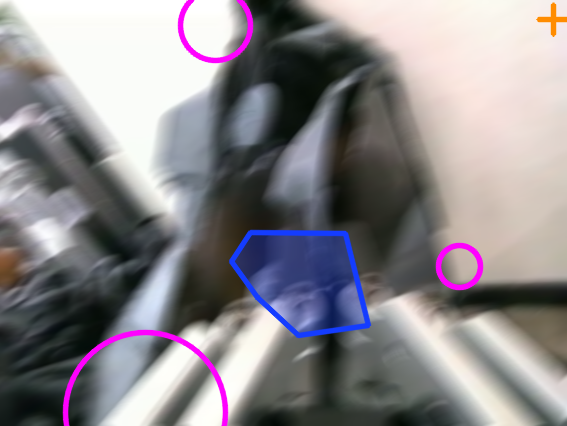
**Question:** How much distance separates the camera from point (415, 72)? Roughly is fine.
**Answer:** Close to 16 inches.

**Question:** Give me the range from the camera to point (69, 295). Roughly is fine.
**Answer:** Close to 41 inches.

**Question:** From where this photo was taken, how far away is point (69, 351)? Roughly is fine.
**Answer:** It's roughly 36 inches from the lens.

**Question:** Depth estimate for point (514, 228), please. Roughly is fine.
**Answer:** 19 inches, roughly.

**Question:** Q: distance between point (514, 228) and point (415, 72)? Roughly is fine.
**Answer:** Close to 11 inches.

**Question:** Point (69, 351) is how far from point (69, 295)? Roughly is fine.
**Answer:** Somewhere around 7 inches.

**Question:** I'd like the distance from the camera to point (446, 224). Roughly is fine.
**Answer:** It's roughly 21 inches from the lens.

